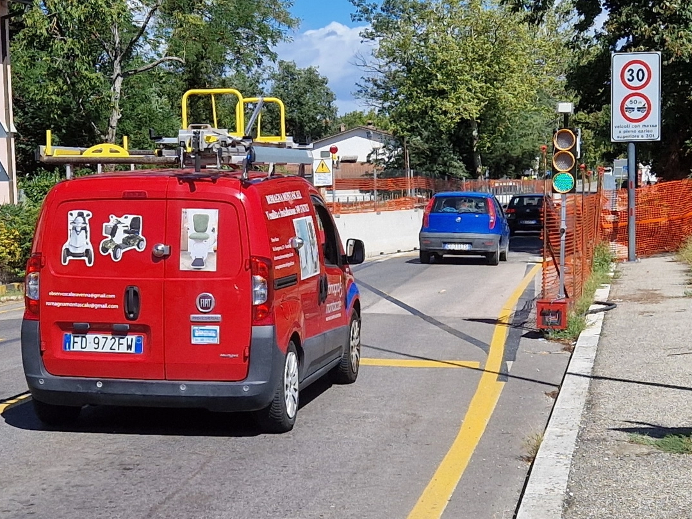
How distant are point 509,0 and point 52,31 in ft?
41.7

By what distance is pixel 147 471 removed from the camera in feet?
21.8

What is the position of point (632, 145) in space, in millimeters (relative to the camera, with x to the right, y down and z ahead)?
(6087, -2428, 22537)

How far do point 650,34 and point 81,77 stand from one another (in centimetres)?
1586

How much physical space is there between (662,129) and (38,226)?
76.3 ft

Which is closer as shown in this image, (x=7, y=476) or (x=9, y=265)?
(x=7, y=476)

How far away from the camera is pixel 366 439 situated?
7.65 m

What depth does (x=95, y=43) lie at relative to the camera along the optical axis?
33172mm

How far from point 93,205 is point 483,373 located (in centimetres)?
457

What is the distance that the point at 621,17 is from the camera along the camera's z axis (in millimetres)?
26010

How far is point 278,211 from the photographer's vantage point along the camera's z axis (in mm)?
7849

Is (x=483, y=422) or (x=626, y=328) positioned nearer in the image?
(x=483, y=422)

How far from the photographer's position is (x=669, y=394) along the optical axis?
8563mm

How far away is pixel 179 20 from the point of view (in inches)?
1337

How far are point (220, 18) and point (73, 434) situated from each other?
1594 inches

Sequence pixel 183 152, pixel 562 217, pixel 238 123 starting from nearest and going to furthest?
pixel 183 152 → pixel 238 123 → pixel 562 217

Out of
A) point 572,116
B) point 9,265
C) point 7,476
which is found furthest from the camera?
point 572,116

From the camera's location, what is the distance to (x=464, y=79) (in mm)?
56727

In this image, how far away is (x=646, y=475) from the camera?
616cm

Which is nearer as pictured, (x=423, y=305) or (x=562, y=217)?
(x=562, y=217)

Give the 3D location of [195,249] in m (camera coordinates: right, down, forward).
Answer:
(-1.04, -0.07, 7.27)

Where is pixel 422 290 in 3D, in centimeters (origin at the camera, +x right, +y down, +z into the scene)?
(135, 55, 1871)

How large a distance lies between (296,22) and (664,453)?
178 ft
